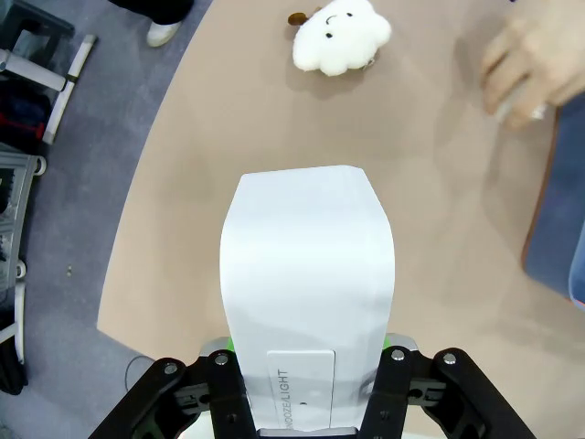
The depth of the spot at (23, 235) is 112.4 centimeters.
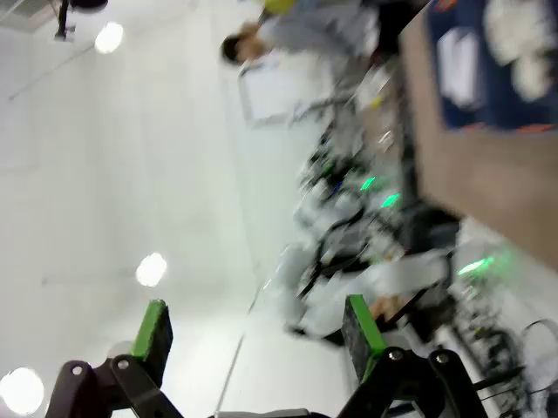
The depth of the spot at (300, 389) is 313.0 centimeters.
